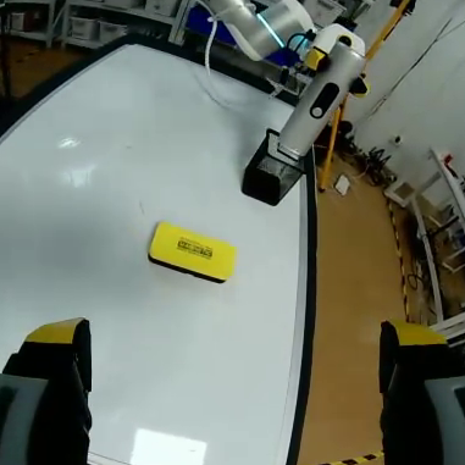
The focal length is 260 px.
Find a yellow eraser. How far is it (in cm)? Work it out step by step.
Location: (178, 249)
Opposite edges: (153, 240), (233, 266)
Size in the image = √((233 − 153)² + (266 − 240)²) = 84 px
Actual size ≈ 10.8 cm
Distance from the camera = focal length × actual size ÷ size in the image = 260 × 10.8 ÷ 84 = 33.4 cm
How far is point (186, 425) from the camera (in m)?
0.21
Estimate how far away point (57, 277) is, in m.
0.25
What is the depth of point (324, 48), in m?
0.33
